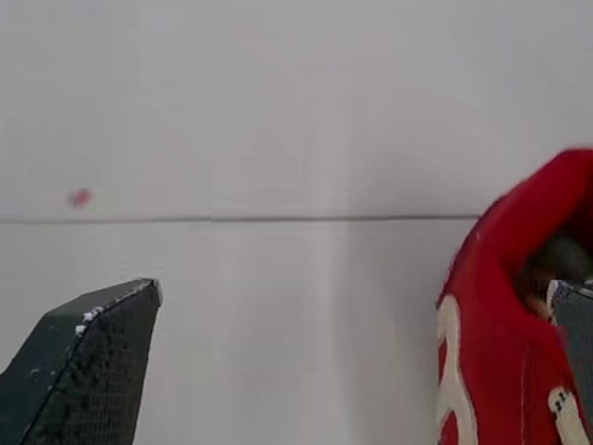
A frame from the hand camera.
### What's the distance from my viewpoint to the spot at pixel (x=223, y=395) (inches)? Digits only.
6.7

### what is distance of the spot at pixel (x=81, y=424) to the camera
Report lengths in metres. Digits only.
0.066

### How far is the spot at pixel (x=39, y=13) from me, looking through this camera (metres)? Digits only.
0.253

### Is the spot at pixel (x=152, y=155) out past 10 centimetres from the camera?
Yes

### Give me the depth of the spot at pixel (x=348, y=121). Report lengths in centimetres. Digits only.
22.2

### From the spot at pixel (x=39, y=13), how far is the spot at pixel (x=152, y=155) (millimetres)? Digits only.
96

